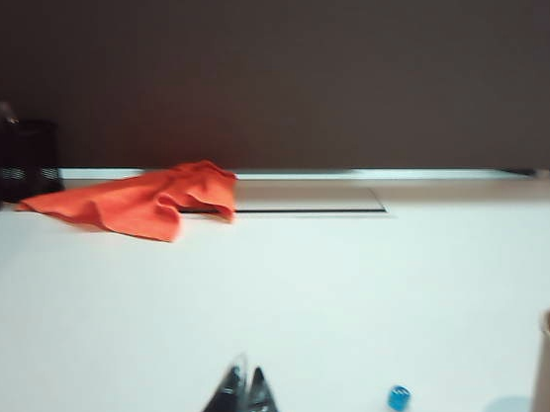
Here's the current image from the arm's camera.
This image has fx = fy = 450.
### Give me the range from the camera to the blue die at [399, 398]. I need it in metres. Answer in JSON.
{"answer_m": 0.306}

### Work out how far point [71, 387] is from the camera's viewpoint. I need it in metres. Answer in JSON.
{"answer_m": 0.328}

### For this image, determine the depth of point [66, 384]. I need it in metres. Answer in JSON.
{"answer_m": 0.330}

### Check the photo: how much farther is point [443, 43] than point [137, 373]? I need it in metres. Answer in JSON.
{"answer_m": 0.314}

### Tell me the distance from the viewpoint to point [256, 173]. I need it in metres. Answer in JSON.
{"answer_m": 0.727}

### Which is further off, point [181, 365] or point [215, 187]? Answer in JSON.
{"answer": "point [215, 187]"}

